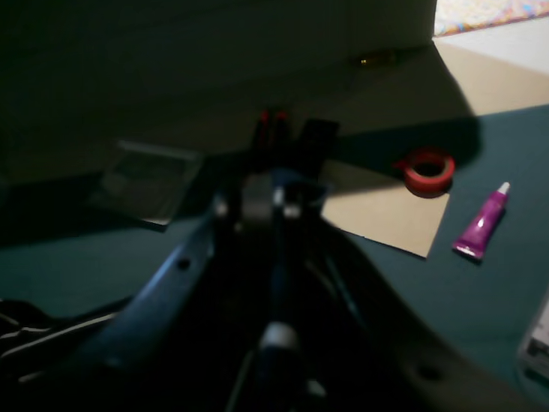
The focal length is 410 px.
Depth difference? the spot at pixel (478, 90) vs. the spot at pixel (370, 206).
=> 0.066 m
Depth difference? the red tape roll seen at (427, 170) vs. the spot at pixel (518, 317).
=> 0.086 m
Depth difference? the spot at pixel (544, 12) vs. the spot at pixel (94, 250).
=> 0.109 m
Depth difference? the spot at pixel (62, 42) vs. the purple tube seen at (482, 222).
=> 0.078 m
What's the distance from my viewpoint to the spot at pixel (77, 292)?
=> 0.382 m
